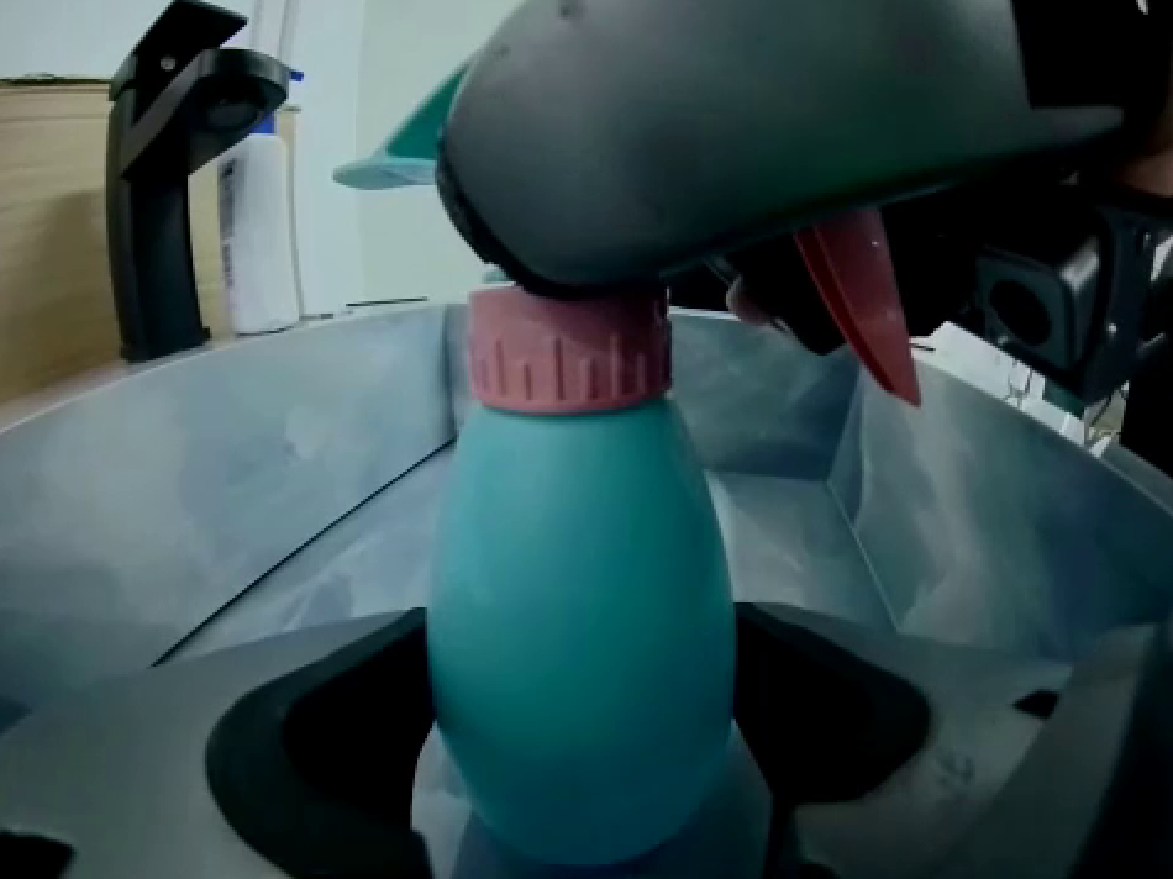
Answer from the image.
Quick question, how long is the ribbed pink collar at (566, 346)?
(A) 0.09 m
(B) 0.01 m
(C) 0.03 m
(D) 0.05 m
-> C
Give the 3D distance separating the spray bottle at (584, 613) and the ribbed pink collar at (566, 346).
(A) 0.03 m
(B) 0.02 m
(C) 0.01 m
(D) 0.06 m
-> A
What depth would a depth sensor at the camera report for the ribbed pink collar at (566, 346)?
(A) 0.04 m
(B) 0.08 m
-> A
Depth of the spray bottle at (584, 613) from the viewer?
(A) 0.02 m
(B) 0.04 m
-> B
